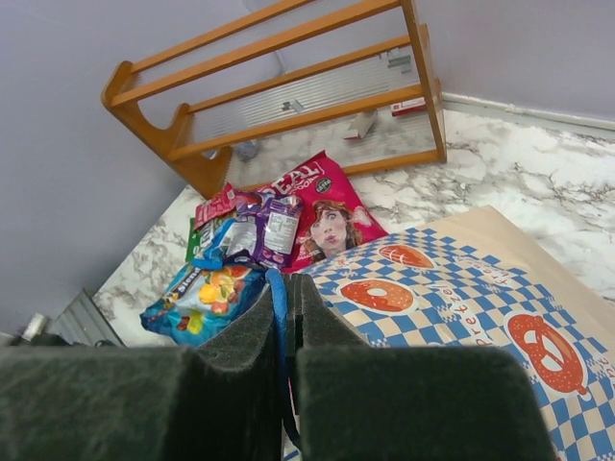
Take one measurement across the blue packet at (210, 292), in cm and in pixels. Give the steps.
Actual span ≈ 16.0 cm
Opposite edges: (171, 337), (235, 265)
Apparent span = √((235 - 171)² + (337 - 265)²) = 96 px
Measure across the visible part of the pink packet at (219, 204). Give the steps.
Actual span ≈ 10.2 cm
Opposite edges: (194, 225), (234, 193)
Apparent span = √((234 - 194)² + (225 - 193)²) = 51 px
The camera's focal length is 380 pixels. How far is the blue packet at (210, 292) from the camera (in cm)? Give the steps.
Depth = focal length · actual span / apparent span = 380 · 16.0 / 96 = 63.3 cm
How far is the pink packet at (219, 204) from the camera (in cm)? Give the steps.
Depth = focal length · actual span / apparent span = 380 · 10.2 / 51 = 76.0 cm
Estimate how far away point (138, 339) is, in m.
0.722
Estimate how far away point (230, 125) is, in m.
0.684
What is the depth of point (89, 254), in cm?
85.0
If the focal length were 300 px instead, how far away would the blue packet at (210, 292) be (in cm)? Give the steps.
Depth = focal length · actual span / apparent span = 300 · 16.0 / 96 = 50.0 cm
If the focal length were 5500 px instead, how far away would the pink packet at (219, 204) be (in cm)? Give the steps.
Depth = focal length · actual span / apparent span = 5500 · 10.2 / 51 = 1100.0 cm
